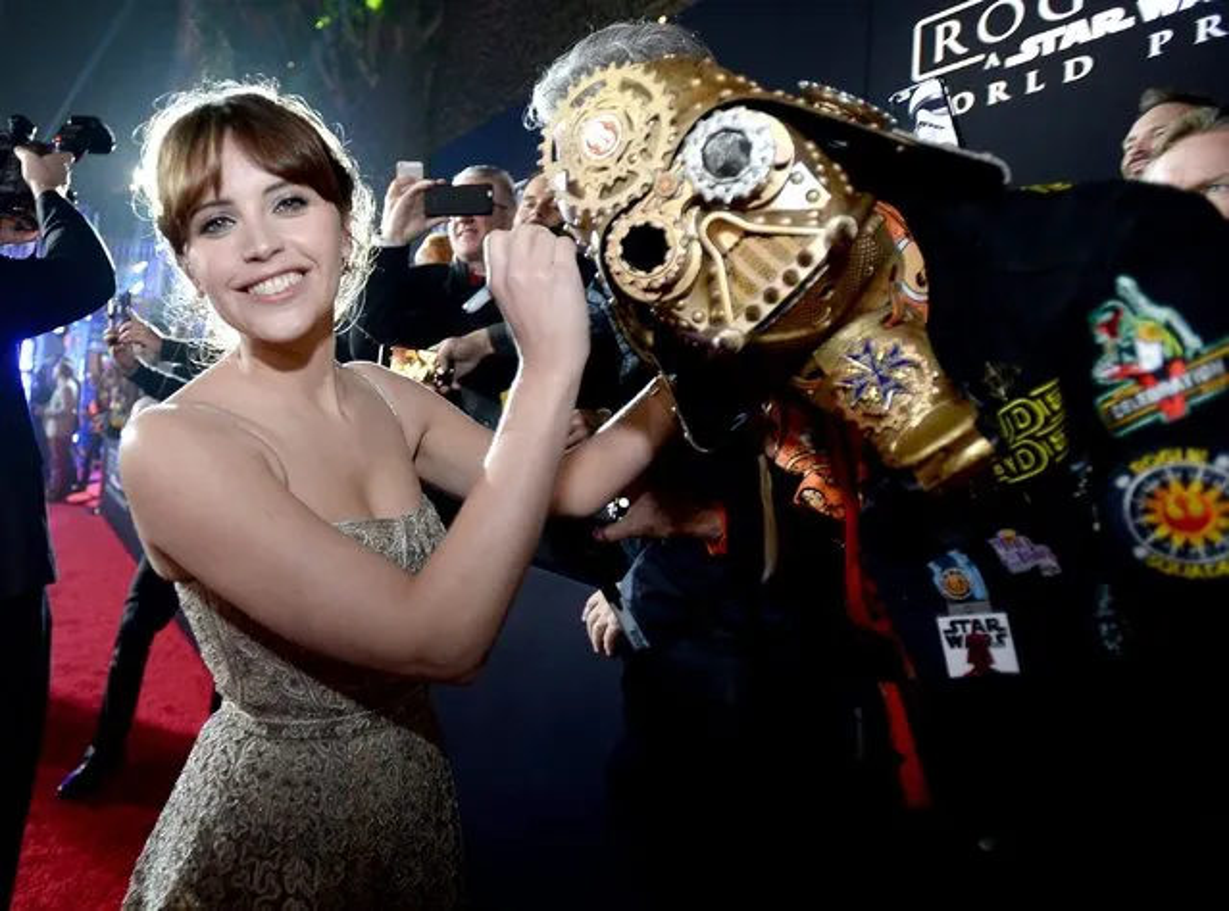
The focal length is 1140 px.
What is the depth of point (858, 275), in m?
0.80
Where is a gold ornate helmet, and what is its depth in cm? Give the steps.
Pixel: (764, 243)
Opposite edges: (579, 81), (987, 443)
Size in the image = sqrt((987 - 579)**2 + (443 - 81)**2) = 545 px
True size ~ 38.5 cm
Distance from the camera = focal length * true size / size in the image = 1140 * 38.5 / 545 = 80.5 cm
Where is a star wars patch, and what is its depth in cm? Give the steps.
Pixel: (1024, 554)
Opposite edges: (989, 541), (1060, 571)
Size in the image = sqrt((1060 - 989)**2 + (571 - 541)**2) = 77 px
True size ~ 6.0 cm
Distance from the camera = focal length * true size / size in the image = 1140 * 6.0 / 77 = 88.8 cm
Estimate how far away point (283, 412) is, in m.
1.03
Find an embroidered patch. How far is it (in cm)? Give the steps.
Pixel: (1031, 435)
Opposite edges: (1012, 483), (1054, 381)
Size in the image = sqrt((1054 - 1012)**2 + (483 - 381)**2) = 110 px
True size ~ 7.7 cm
Distance from the camera = focal length * true size / size in the image = 1140 * 7.7 / 110 = 79.8 cm
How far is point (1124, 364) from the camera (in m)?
0.72
